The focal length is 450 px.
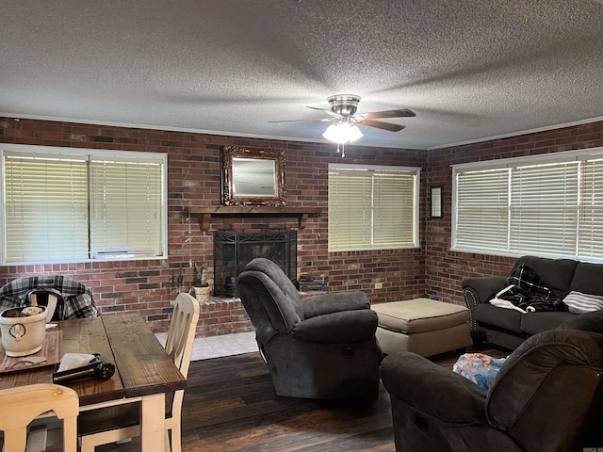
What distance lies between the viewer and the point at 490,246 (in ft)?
18.9

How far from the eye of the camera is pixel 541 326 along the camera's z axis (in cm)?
387

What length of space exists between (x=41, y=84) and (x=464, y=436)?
345cm

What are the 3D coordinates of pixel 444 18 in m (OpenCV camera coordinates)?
(0.68, -0.99, 2.14)

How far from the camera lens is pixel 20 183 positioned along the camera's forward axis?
441cm

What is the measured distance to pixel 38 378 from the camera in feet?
5.39

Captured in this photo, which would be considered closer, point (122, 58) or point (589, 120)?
point (122, 58)

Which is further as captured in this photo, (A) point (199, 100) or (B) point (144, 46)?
(A) point (199, 100)

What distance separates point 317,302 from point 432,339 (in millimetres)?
1106

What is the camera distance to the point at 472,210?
6.00 metres

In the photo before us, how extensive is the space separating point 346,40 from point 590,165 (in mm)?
3563

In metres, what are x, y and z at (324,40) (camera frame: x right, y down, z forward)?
(0.12, -0.99, 2.40)

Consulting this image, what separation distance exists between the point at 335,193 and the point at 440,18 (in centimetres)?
399

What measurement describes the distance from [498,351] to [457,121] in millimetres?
2331

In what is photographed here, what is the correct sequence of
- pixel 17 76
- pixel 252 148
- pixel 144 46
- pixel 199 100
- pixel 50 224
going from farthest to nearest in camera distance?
pixel 252 148
pixel 50 224
pixel 199 100
pixel 17 76
pixel 144 46

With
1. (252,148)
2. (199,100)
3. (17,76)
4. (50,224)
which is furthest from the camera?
(252,148)

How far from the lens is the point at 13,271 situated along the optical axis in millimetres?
4363

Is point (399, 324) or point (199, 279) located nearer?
point (399, 324)

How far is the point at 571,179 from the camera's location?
483 centimetres

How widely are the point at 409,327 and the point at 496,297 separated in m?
1.23

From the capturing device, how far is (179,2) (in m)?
1.97

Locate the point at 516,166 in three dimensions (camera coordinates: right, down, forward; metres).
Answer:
(2.59, -0.72, 5.41)

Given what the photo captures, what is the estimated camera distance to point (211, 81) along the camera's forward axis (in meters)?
3.16
